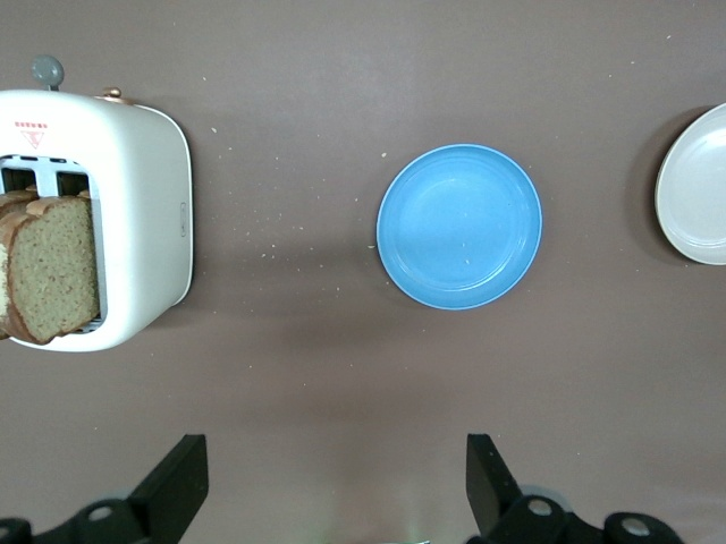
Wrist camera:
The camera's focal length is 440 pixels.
The surface at 246,473 vs the blue plate at 458,227: how much deeper into the scene is the first? Answer in a sentence.
Measured from the camera, the surface at 246,473 sits behind the blue plate at 458,227 by 0.085 m.

Please tell me the depth of the surface at 250,27 as seen from the camera. Tell me briefly.
The surface at 250,27 is at a depth of 0.473 m.

What's the range from the camera to the surface at 119,60? Tell me briefly.
The surface at 119,60 is at a depth of 0.474 m.

i need the depth for the surface at 154,526
Answer in a sentence.
The camera sees the surface at 154,526 at a depth of 0.114 m.

Tell me how far it is between the surface at 246,473 and the blue plate at 458,227. Answer in a sentence.
Measured in 3D, the distance from the surface at 246,473 to the blue plate at 458,227 is 0.451 m.

Please give distance of the surface at 383,33 from the surface at 591,195. Answer in a sentence.
The actual distance between the surface at 383,33 and the surface at 591,195 is close to 0.314 m.

For this photo, is the surface at 79,119 or the surface at 591,195 closer to the camera? Answer in a sentence.
Comparing how far the surface at 79,119 and the surface at 591,195 are from the camera, the nearer is the surface at 79,119.

What depth does the camera see the surface at 383,33 at? Answer in a sentence.
Measured from the camera, the surface at 383,33 is 0.481 m away.

